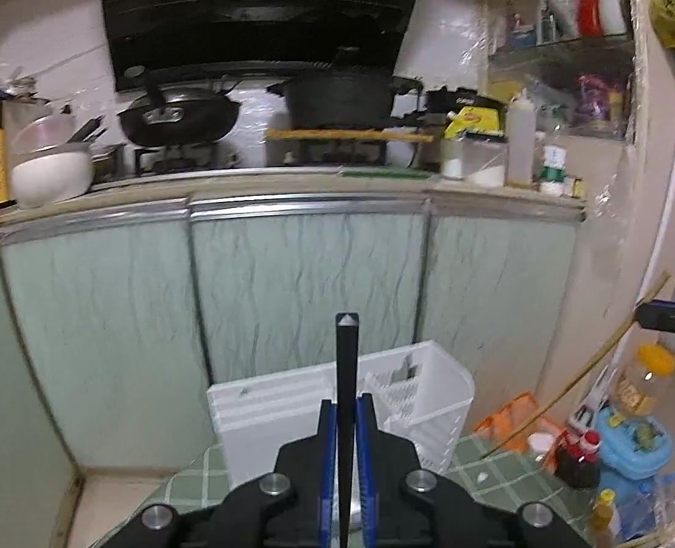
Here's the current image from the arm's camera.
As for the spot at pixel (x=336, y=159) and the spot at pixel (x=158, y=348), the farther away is the spot at pixel (x=336, y=159).
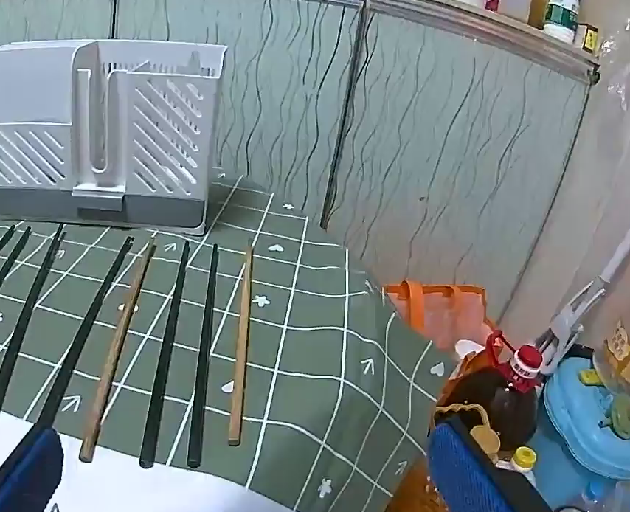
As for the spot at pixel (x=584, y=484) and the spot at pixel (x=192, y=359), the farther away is the spot at pixel (x=584, y=484).
